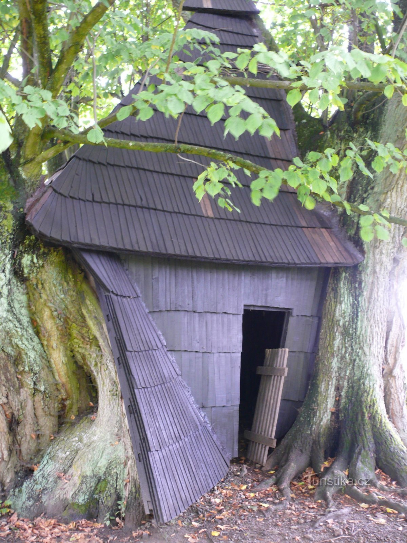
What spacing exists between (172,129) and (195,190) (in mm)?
1744

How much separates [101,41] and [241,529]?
641cm

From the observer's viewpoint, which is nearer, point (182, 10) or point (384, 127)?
point (384, 127)

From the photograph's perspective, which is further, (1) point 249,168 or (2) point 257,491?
(2) point 257,491

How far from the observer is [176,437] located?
4102mm

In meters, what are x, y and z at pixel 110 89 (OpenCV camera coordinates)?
(-1.56, -3.03, 7.54)

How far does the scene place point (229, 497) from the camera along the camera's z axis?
4.66 metres

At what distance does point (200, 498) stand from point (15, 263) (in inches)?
115

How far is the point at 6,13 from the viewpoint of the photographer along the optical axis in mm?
4383

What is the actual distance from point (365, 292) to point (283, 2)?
4601mm

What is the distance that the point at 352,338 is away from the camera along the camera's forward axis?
207 inches

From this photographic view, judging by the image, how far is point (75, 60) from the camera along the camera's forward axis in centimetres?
593

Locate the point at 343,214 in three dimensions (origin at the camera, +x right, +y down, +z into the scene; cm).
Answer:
(175, -71, 566)

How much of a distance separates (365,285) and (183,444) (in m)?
2.80

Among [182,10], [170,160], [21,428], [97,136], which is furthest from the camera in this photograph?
[182,10]

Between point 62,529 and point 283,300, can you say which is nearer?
point 62,529

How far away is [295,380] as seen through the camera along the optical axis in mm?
5586

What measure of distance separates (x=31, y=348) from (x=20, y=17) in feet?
10.3

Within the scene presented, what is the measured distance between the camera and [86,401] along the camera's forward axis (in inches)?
188

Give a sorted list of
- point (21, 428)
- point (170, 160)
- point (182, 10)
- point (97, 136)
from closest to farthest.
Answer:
point (97, 136)
point (21, 428)
point (170, 160)
point (182, 10)

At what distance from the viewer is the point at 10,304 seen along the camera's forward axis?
14.0 feet

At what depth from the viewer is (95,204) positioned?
4.48 m

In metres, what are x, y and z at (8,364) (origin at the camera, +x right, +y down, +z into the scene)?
(-1.85, 0.89, 4.29)
